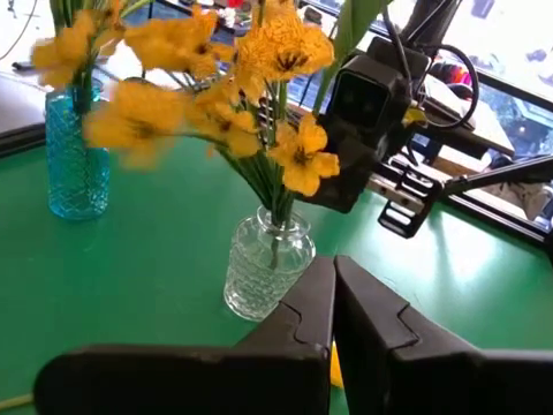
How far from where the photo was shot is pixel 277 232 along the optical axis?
0.30 m

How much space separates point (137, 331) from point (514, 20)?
375.8 cm

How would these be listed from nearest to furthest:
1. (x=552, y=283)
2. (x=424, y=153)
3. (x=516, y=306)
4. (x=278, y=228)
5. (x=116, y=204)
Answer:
(x=278, y=228)
(x=116, y=204)
(x=516, y=306)
(x=552, y=283)
(x=424, y=153)

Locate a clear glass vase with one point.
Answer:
(266, 271)

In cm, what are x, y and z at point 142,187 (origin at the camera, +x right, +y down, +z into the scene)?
(-16.7, -2.5, 47.0)

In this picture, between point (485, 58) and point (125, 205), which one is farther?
point (485, 58)

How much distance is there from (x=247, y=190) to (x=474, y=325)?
1.115ft

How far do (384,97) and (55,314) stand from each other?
31.1cm

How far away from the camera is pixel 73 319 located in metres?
0.30

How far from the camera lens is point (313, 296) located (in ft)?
0.25

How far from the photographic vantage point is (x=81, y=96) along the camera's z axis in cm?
32.3

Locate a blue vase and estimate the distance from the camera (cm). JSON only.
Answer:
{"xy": [77, 161], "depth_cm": 35.1}

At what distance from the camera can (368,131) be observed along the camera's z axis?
0.30 meters

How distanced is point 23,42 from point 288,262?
160.07 inches

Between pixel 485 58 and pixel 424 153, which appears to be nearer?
pixel 424 153

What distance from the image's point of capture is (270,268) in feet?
0.98

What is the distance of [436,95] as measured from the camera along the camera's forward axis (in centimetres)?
111.1

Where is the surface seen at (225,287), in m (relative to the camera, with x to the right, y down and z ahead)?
(-0.049, 0.077, 0.358)

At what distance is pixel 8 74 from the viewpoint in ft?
9.22
